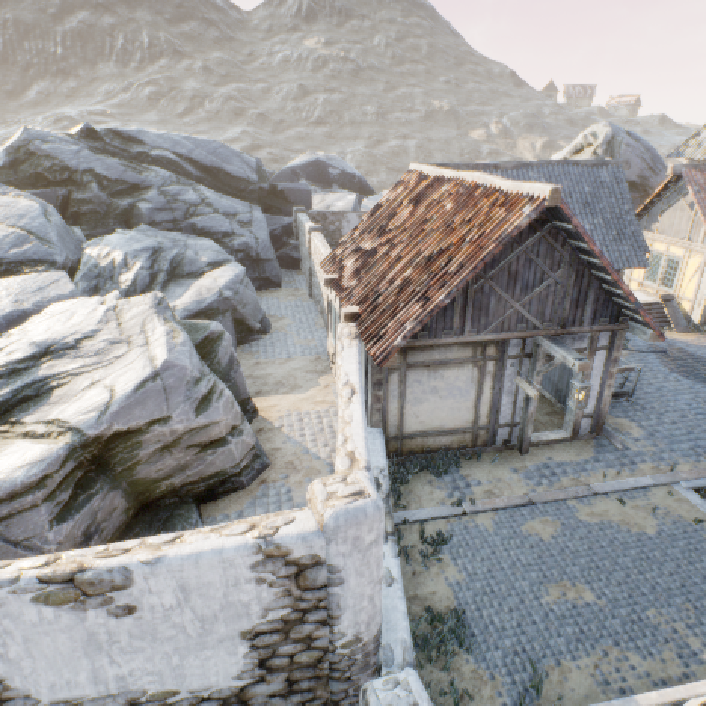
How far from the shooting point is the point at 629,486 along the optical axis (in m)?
10.3

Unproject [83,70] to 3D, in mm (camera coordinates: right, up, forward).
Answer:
(-41450, 43723, 72579)

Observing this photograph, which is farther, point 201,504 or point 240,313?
point 240,313

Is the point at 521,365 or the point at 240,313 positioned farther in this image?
the point at 240,313

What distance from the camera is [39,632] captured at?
16.2 feet

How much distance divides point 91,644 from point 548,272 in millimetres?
9199

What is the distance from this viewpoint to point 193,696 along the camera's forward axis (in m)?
5.74

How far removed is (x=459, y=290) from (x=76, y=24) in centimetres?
9523

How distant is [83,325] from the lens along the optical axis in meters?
10.2

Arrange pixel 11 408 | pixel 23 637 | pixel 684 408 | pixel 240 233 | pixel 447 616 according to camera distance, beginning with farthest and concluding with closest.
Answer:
pixel 240 233, pixel 684 408, pixel 11 408, pixel 447 616, pixel 23 637

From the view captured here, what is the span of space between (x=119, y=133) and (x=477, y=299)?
22.5m

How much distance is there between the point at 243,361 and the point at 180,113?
206ft

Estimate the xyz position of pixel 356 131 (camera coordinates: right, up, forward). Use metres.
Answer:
(0.58, 31.90, 68.16)

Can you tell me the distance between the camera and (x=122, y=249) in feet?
57.3

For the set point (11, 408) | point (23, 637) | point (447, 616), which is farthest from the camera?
point (11, 408)

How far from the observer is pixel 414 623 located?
7.28 m

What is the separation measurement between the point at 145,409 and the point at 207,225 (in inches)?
610

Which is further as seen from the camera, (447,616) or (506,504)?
(506,504)

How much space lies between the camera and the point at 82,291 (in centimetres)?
1577

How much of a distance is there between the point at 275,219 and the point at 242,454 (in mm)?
19754

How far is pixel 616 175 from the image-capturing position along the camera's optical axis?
16340 millimetres

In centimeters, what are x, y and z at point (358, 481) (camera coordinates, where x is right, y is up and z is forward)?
(6, -144, 550)

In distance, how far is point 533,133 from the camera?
76287mm
